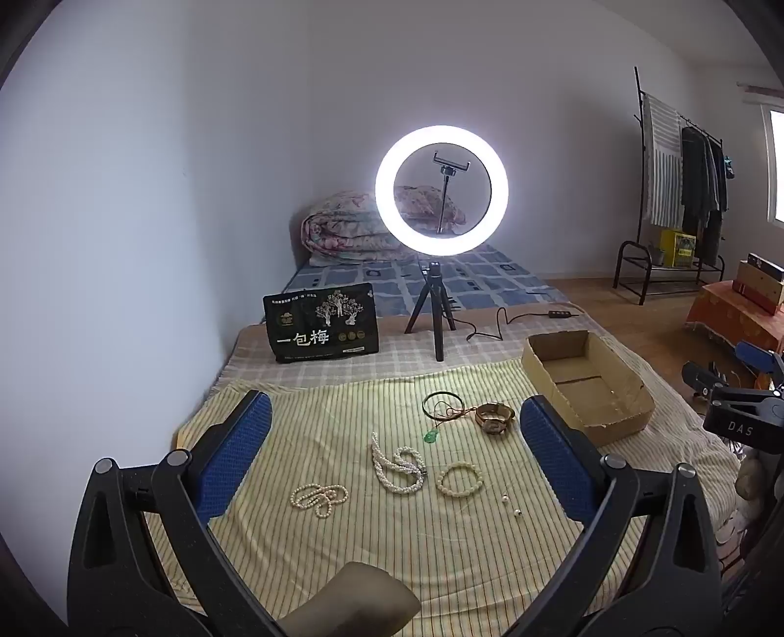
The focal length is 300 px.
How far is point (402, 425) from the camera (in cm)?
45.3
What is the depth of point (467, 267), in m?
1.250
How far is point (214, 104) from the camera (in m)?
0.498
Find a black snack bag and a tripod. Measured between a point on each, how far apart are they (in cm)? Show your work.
Black snack bag: pixel (325, 321), depth ≈ 61.9 cm
Tripod: pixel (434, 288), depth ≈ 63.1 cm
Offset in the image plane ≈ 23.8 cm
Depth offset = 63.1 - 61.9 = 1.2 cm
Total distance = √(offset in the image plane² + depth offset²) = √(23.8² + 1.2²) = 23.8 cm
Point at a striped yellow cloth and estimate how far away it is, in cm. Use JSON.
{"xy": [475, 562], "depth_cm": 23.7}
